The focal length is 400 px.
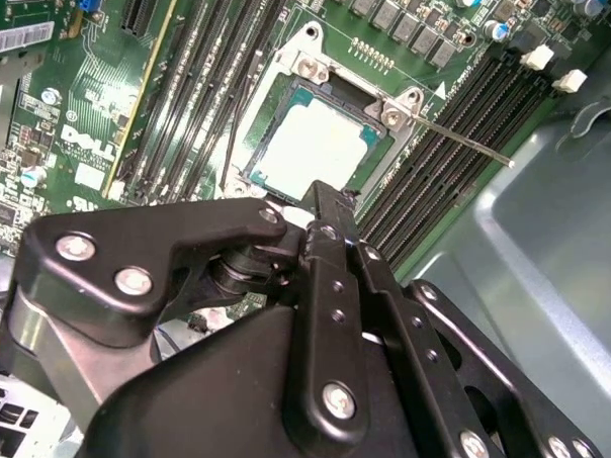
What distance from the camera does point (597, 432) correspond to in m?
0.124

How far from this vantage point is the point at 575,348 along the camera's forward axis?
141mm

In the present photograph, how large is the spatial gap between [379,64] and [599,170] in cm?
10.2

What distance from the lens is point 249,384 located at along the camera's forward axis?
6.5 centimetres

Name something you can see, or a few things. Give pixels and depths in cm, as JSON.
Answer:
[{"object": "cpu", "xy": [314, 141], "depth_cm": 19.0}]

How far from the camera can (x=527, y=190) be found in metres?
0.196

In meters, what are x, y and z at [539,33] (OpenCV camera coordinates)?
(0.100, -0.084, 0.172)

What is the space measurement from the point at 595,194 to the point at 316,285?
5.48 inches

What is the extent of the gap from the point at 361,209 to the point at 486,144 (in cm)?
7.1

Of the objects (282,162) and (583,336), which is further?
(282,162)

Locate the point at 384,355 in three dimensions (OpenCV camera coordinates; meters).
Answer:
(0.018, 0.029, 0.090)

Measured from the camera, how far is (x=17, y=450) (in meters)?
0.215

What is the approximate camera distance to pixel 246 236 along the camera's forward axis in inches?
3.91

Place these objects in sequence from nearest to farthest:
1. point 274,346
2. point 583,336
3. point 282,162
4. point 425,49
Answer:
point 274,346, point 583,336, point 425,49, point 282,162

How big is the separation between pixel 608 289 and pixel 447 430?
0.368ft

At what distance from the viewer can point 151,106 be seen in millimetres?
178

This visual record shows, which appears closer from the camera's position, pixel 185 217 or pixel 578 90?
pixel 185 217

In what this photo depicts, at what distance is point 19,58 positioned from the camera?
0.139m
